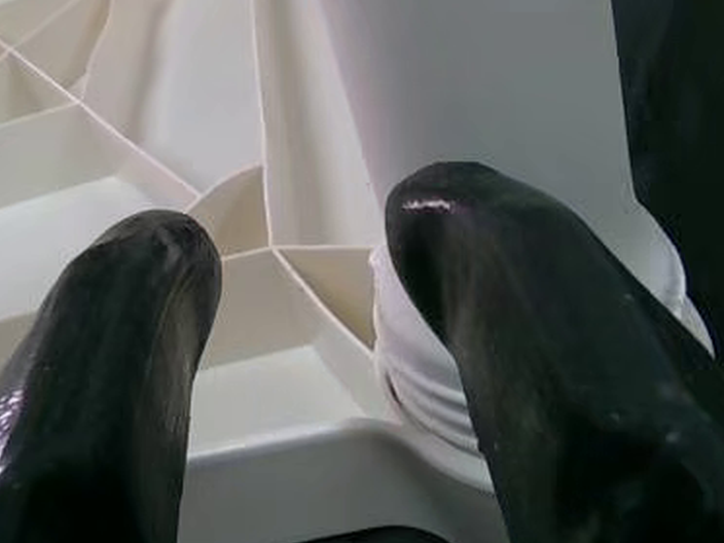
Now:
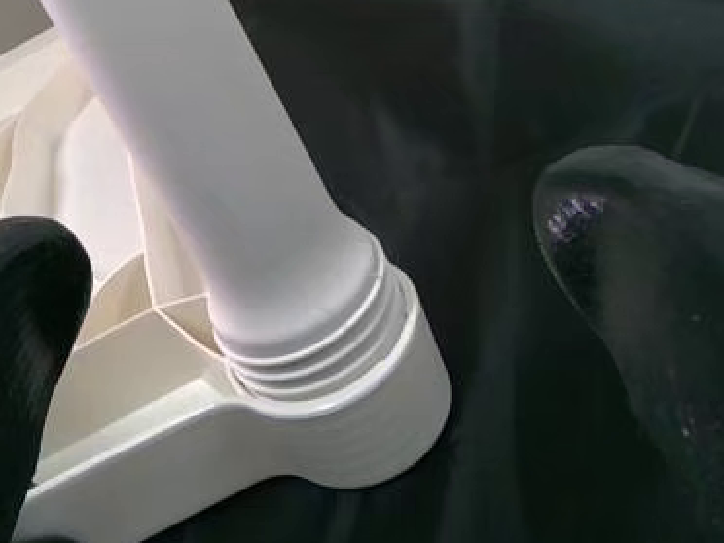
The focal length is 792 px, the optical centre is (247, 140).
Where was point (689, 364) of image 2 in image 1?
on the gripper
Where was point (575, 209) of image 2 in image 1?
on the gripper
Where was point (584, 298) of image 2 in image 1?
on the gripper
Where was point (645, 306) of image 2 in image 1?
on the gripper
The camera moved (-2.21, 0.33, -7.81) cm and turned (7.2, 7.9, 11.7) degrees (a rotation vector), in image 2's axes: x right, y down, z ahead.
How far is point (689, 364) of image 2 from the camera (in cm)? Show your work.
In image 1: it moves with the camera, so can't triangulate
Depth ≈ 7.1 cm
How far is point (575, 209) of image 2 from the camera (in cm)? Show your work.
In image 1: it moves with the camera, so can't triangulate
Depth ≈ 9.3 cm
